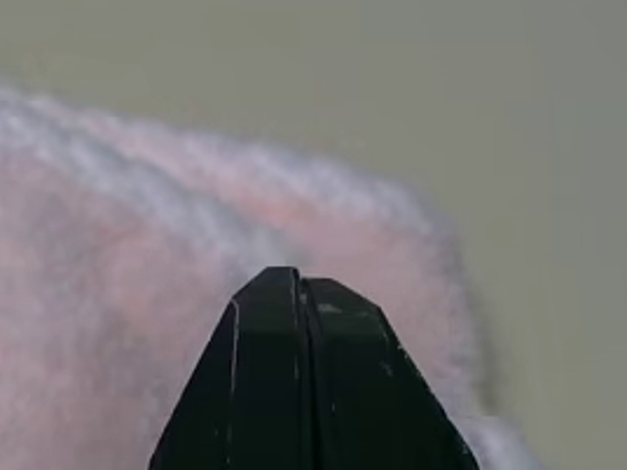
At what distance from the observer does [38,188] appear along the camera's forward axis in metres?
0.14

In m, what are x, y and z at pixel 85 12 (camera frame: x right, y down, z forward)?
(-0.056, -0.055, 0.222)

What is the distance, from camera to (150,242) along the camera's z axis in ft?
0.45

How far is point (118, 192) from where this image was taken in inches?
5.52

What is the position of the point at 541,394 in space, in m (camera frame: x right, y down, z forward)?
(0.039, 0.028, 0.166)

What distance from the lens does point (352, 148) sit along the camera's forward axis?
20.1 cm

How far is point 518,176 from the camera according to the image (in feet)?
0.66

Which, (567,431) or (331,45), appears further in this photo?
(331,45)

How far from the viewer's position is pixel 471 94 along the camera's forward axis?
0.708 feet

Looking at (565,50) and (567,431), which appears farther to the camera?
(565,50)

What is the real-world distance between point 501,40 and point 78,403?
0.487 feet

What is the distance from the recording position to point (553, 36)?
9.13 inches

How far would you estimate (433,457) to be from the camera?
0.09 metres

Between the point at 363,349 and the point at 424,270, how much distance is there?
5.2 centimetres

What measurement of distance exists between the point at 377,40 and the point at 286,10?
0.02 meters

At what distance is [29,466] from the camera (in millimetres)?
117

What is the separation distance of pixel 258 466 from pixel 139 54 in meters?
0.15

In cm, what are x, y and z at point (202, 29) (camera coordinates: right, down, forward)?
(-2.7, -5.0, 22.2)

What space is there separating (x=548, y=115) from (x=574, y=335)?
0.06 m

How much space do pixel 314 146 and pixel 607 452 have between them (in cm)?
8.3
